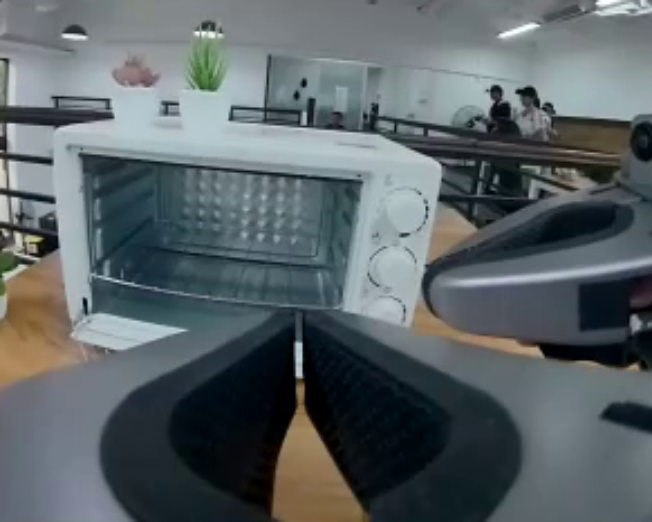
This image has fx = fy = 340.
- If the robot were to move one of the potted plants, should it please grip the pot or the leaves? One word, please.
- Pot
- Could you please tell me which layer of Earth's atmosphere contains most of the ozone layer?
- The stratosphere
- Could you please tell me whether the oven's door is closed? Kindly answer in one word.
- No
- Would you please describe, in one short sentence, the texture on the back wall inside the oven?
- It has a grid of raised, diamond-like bumps.
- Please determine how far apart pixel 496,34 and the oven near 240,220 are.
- About 684 cm apart.
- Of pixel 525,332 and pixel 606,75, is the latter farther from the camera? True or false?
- True
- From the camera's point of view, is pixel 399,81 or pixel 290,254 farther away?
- Probably pixel 399,81.
